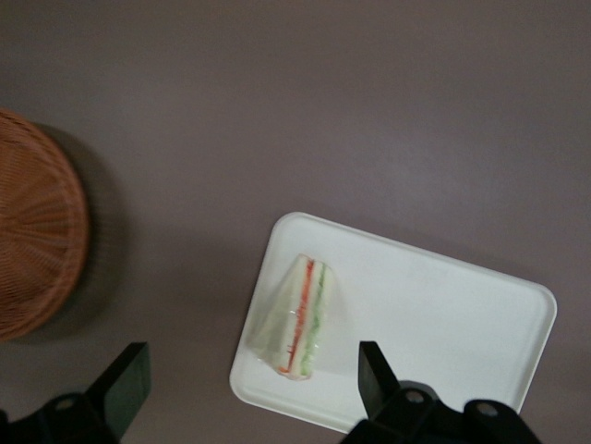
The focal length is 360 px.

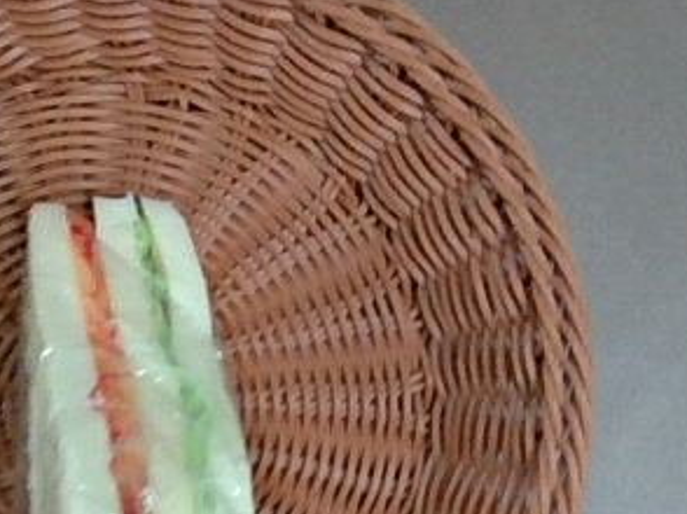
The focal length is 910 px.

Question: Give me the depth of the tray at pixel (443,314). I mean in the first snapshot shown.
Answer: 467 millimetres

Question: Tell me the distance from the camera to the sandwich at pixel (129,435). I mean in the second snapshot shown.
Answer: 222 millimetres

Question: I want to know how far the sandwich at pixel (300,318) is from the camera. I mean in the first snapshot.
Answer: 454 millimetres

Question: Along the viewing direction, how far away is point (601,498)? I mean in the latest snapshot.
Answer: 326 millimetres

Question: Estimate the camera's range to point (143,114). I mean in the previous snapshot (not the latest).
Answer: 463 millimetres

